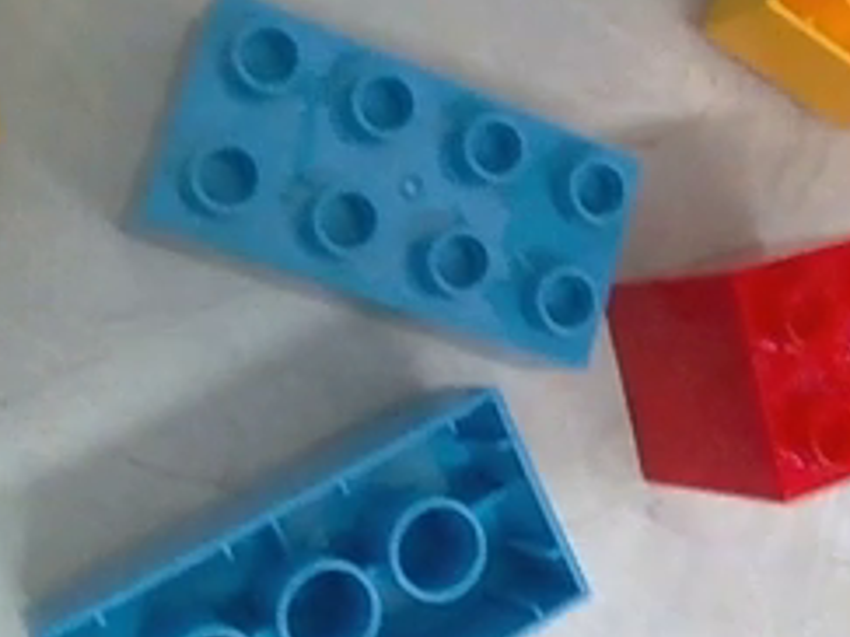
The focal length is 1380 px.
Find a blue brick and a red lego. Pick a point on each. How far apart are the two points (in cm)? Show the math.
Blue brick: at (330, 162), depth ≈ 17.8 cm
Red lego: at (781, 379), depth ≈ 18.2 cm
Gap in the image plane ≈ 6.5 cm
Depth gap = 18.2 − 17.8 = 0.4 cm
Straight-line distance = √(gap in the image plane² + depth gap²) = √(6.5² + 0.4²) = 6.5 cm
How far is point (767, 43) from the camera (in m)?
0.214
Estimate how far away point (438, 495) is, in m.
0.180
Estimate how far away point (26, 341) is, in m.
0.178
